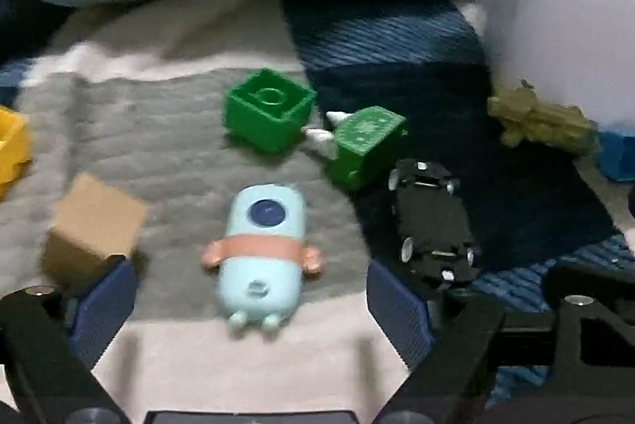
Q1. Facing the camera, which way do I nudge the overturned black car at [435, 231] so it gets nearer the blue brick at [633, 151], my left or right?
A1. left

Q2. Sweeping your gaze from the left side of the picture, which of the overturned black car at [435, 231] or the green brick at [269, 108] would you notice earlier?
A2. the green brick

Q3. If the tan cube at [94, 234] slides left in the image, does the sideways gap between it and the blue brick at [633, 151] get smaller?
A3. no

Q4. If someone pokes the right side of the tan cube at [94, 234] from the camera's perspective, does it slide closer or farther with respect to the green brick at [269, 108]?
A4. farther

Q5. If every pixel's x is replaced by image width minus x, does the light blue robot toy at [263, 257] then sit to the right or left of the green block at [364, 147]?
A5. right

